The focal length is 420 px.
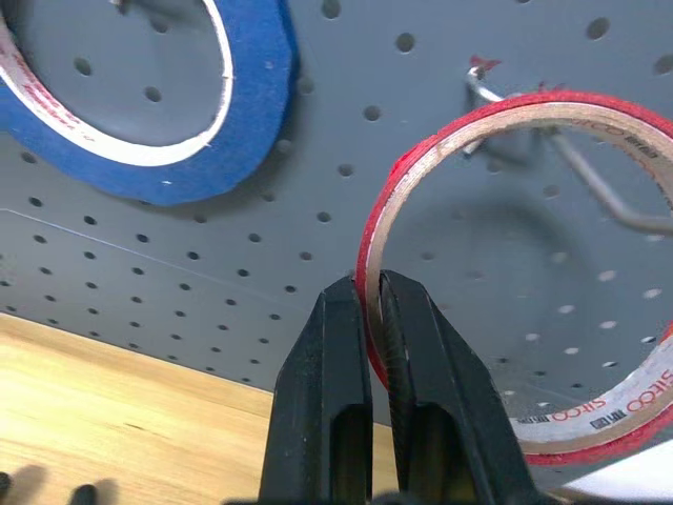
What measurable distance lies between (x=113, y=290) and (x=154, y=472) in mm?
103

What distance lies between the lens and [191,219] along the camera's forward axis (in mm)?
187

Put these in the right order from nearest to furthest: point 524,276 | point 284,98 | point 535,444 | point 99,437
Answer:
point 535,444
point 284,98
point 524,276
point 99,437

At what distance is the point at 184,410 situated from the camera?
0.236 meters

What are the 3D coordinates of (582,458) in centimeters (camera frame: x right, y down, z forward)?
(5.8, 4.8, 9.5)

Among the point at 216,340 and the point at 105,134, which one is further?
the point at 216,340

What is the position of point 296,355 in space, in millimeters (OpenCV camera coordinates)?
(-6, 18, 72)

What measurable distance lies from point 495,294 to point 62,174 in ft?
0.666

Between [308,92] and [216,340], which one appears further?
[216,340]

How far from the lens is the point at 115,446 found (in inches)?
8.69

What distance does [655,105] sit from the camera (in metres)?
0.134

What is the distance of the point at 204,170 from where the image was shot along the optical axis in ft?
0.521

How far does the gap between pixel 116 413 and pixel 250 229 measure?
0.454 ft

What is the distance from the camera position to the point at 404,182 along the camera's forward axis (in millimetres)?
88

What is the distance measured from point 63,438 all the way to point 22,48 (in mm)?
190

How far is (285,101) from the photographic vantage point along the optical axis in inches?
5.49

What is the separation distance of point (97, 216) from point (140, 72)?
8.2cm

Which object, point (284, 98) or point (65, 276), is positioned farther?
point (65, 276)

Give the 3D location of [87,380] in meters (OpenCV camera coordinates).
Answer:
(-0.139, 0.073, 0.231)

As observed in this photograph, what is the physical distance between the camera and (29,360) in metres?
0.227

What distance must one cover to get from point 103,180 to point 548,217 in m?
0.181

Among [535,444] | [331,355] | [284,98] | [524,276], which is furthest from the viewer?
[524,276]

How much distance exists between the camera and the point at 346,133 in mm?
151
